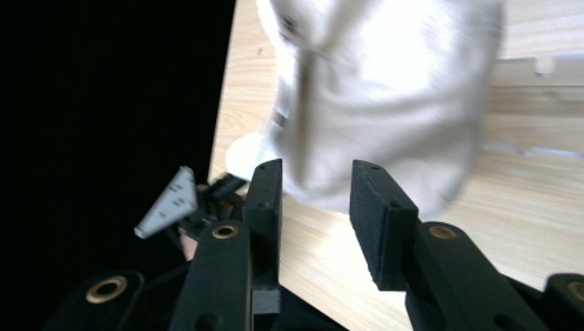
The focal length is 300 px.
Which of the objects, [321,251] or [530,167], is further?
[321,251]

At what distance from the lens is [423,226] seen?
73mm

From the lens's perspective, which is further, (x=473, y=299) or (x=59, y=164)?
(x=59, y=164)

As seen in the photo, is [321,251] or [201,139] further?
[201,139]

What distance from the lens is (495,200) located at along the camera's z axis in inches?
11.06

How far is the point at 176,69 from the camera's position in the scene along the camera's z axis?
1003 millimetres

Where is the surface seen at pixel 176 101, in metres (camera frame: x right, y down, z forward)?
(-0.393, -0.219, 1.026)

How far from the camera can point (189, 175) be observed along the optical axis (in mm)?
348

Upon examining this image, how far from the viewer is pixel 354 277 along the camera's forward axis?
1.252 feet

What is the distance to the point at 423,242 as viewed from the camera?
0.222ft

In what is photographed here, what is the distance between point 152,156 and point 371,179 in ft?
3.47

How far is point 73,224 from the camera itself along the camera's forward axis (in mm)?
925

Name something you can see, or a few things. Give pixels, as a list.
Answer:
- bag [384,104]

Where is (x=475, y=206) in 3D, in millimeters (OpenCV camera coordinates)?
(181, 40, 292)

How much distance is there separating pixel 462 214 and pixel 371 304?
154 mm

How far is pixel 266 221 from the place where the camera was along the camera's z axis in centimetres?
7.3

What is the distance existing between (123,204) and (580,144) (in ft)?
3.64

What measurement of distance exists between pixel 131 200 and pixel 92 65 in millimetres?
437
